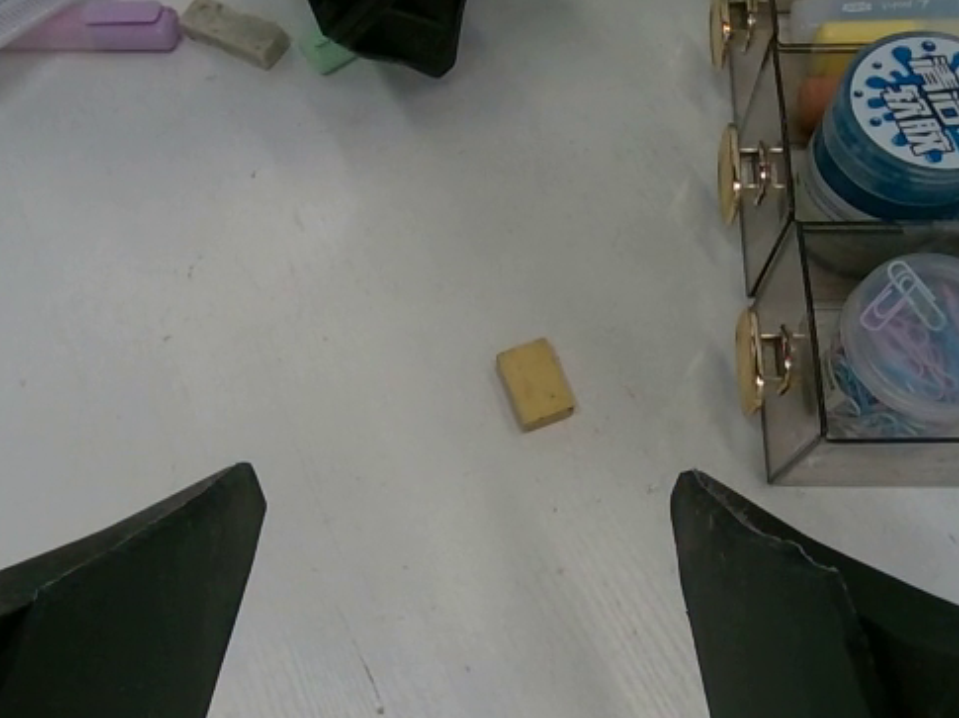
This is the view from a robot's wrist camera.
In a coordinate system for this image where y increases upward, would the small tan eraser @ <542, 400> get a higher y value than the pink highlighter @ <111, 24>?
no

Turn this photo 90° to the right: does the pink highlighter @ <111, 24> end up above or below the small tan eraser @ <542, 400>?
above

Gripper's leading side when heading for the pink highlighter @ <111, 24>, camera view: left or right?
left

